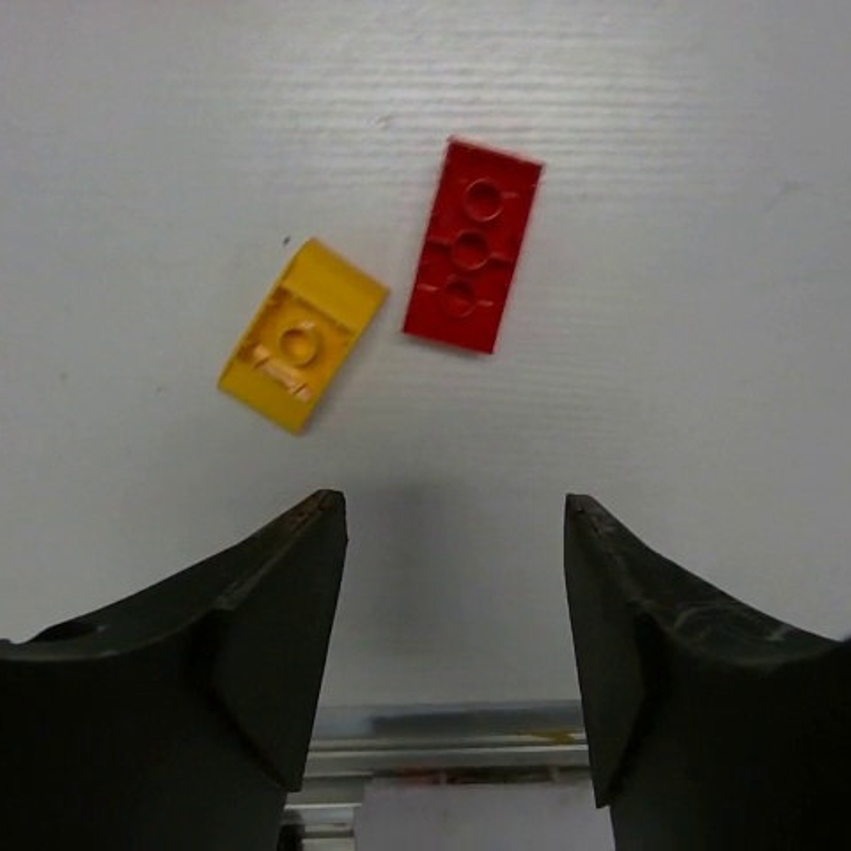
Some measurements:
Operator: If this photo were mirrored left-to-right, would the red lego at 486,187 appear on the right or left of the yellow lego at 321,302?
Robot: left
Operator: Which way would a fan aimed from the yellow lego at 321,302 at the red lego at 486,187 push the air, right or left as seen by the camera?
Robot: right
